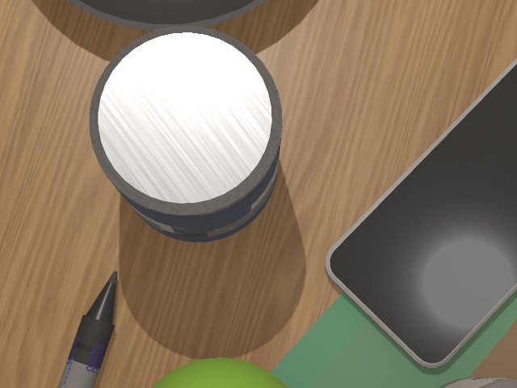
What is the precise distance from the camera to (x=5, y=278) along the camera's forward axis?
0.56m

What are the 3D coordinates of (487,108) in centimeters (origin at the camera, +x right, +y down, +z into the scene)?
(10.6, -4.0, 56.3)

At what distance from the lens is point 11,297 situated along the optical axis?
561 mm

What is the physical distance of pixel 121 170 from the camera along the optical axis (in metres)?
0.46

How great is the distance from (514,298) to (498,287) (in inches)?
0.51

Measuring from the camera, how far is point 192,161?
0.46 metres

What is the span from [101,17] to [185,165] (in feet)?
0.39

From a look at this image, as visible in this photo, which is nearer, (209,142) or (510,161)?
(209,142)

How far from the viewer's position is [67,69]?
576mm

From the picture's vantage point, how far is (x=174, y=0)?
56.7 cm

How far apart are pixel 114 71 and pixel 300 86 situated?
0.14 m

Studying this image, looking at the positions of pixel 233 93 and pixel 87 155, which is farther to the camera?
pixel 87 155

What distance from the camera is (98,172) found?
0.57 m

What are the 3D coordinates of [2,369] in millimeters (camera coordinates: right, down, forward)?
(-117, 80, 556)

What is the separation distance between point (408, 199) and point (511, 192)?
4.8cm

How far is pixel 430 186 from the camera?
558 millimetres
